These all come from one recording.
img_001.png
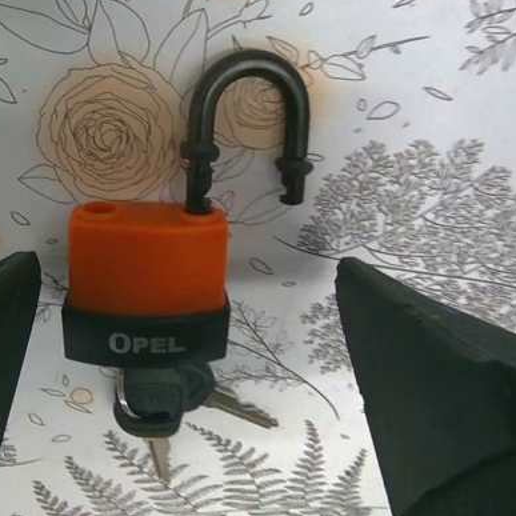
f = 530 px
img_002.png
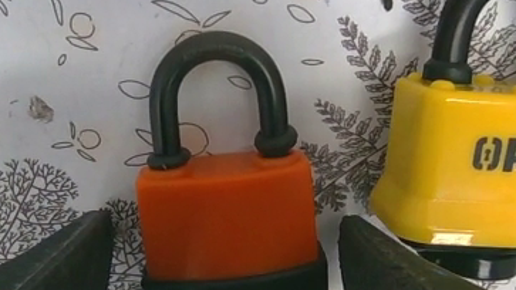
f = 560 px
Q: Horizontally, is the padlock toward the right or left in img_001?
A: Left
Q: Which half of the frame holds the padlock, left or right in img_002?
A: Right
